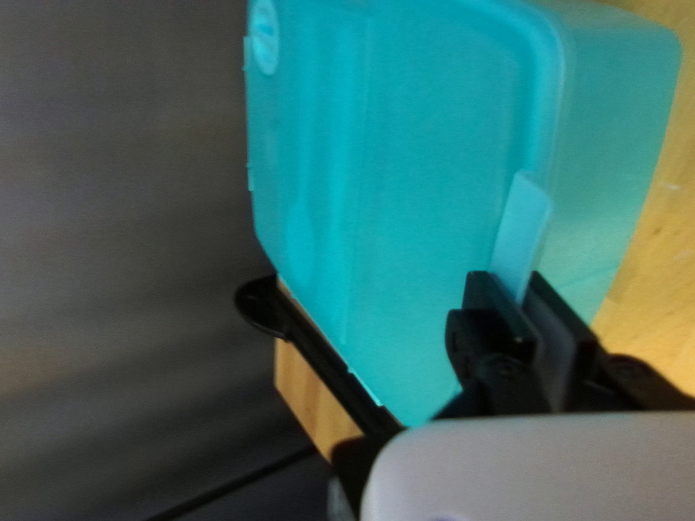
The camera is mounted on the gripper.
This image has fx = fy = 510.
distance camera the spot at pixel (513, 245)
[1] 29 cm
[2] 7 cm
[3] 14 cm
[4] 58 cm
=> [3]
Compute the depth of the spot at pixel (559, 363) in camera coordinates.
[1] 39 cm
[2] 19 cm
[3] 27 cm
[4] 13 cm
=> [4]
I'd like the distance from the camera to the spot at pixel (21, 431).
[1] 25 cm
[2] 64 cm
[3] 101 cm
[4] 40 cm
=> [2]
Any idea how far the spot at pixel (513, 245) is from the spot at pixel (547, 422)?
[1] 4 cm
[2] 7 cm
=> [2]
